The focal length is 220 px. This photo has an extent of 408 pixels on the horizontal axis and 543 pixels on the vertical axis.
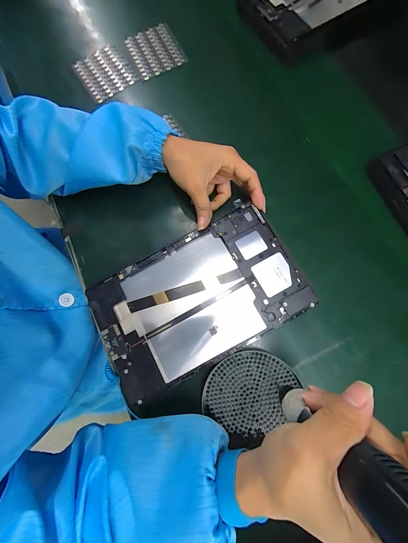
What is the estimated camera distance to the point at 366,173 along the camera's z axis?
290mm

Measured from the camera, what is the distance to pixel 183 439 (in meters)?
0.197

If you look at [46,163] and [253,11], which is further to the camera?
[253,11]

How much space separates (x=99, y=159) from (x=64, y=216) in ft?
0.363

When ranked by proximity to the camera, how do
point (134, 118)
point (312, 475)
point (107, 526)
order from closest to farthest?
point (312, 475) → point (107, 526) → point (134, 118)

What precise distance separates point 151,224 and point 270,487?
0.992 ft

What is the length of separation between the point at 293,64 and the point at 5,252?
20.41 inches

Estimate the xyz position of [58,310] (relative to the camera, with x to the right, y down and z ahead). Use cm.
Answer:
(-20.7, 5.5, 31.0)

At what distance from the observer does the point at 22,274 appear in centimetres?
27.4

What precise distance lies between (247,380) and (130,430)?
0.135 meters

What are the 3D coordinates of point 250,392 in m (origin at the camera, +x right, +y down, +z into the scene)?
(0.054, 0.141, 0.254)

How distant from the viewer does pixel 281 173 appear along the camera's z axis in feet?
1.026

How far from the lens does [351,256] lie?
0.929 ft

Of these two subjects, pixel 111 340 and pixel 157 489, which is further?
pixel 111 340

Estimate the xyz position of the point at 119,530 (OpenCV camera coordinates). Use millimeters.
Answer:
(-72, 223, 187)

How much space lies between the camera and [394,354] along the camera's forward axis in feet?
0.831

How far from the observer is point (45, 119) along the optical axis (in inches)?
10.41

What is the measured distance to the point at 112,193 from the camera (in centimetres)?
33.0

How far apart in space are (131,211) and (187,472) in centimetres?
30.7

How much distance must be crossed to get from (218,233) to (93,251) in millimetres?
182

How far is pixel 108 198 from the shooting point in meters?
0.330

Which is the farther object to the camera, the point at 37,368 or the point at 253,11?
the point at 253,11

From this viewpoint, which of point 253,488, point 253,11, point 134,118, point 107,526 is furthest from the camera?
point 253,11
